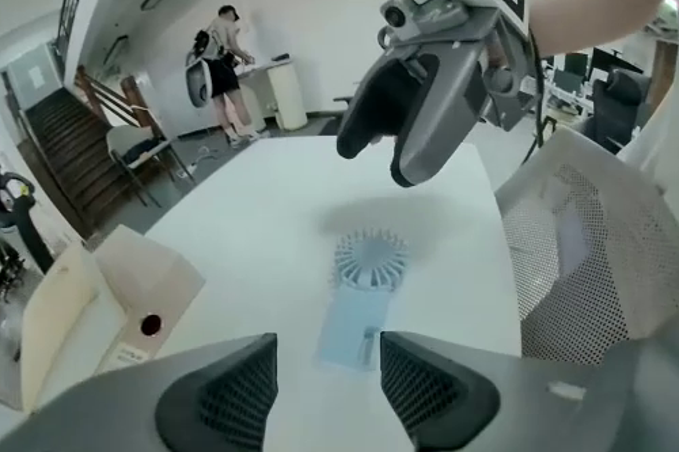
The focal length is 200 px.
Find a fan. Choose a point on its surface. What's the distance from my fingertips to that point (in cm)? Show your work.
Where the fingertips would meet: pixel (340, 327), depth ≈ 11.0 cm
Fan: pixel (359, 293), depth ≈ 18.7 cm
Forward = object depth − fingertip depth = 18.7 − 11.0 = 7.7 cm
Right of the fingertips ≈ 2.3 cm
Down from the fingertips ≈ 0.3 cm
Straight-line distance = √(forward² + right² + down²) = √(7.7² + 2.3² + 0.3²) = 8.0 cm
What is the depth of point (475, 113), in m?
0.092
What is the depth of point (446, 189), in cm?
28.0
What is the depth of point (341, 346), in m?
0.159
